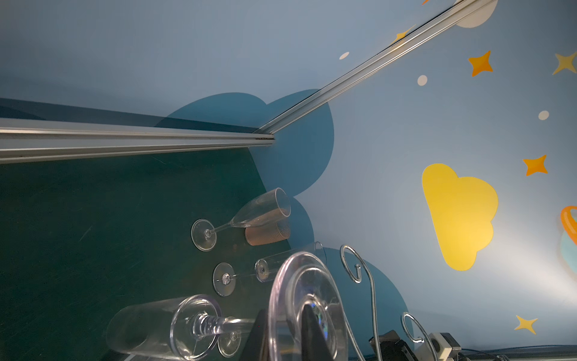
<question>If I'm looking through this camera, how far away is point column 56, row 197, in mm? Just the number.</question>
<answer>264</answer>
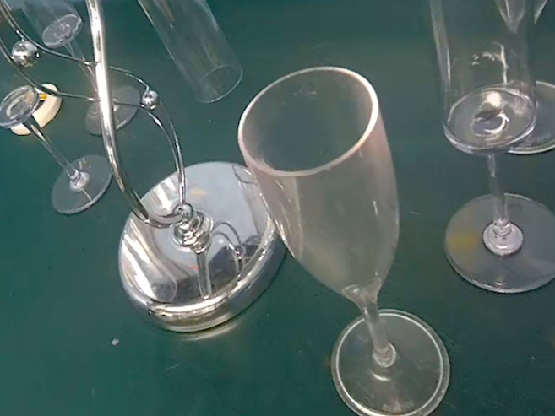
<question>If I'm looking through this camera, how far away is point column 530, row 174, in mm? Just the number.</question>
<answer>433</answer>
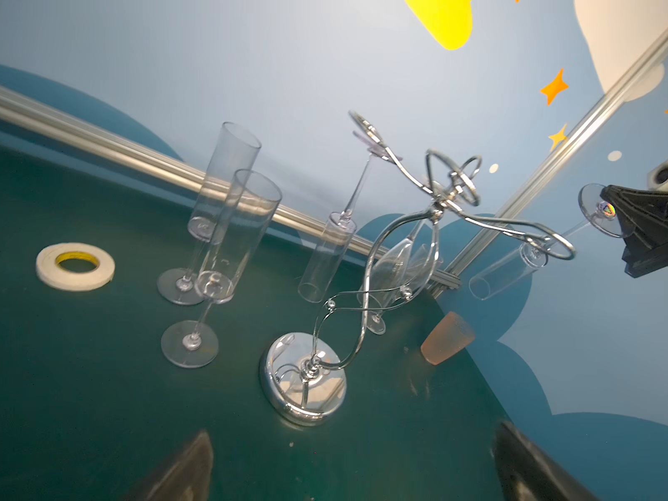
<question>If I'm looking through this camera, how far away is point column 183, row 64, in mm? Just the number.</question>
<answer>480</answer>
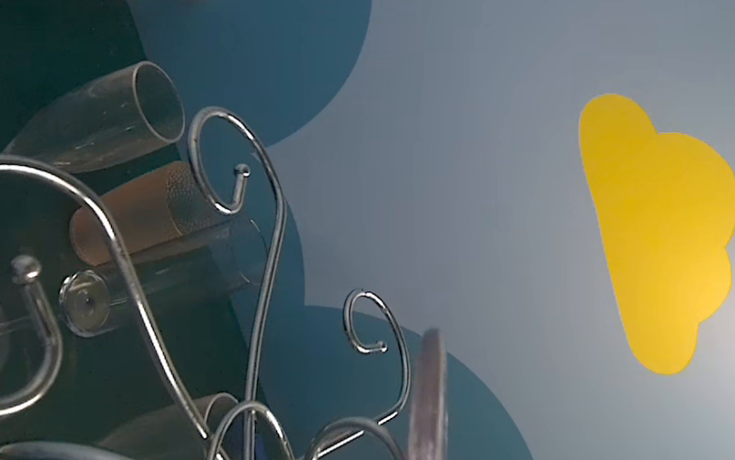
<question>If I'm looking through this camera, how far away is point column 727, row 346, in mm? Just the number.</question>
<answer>793</answer>
